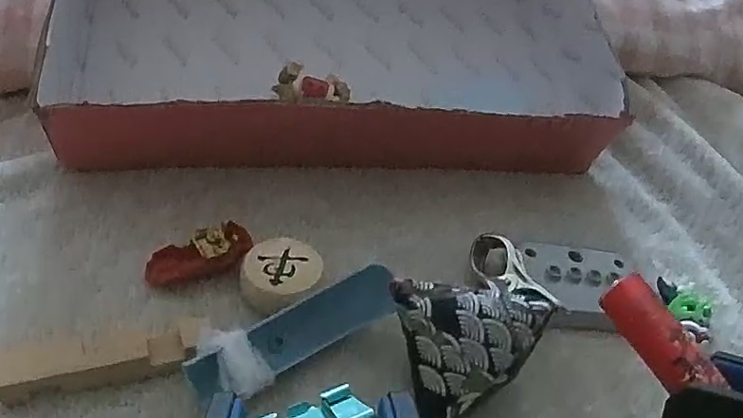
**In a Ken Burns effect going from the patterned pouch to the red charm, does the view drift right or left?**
left

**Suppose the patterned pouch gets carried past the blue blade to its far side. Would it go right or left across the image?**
left

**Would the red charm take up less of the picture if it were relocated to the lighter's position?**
no

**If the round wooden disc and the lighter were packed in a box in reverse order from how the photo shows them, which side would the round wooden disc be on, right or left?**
right

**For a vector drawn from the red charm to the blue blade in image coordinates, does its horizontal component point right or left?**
right

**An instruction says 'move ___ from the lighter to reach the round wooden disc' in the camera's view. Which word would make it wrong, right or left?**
right

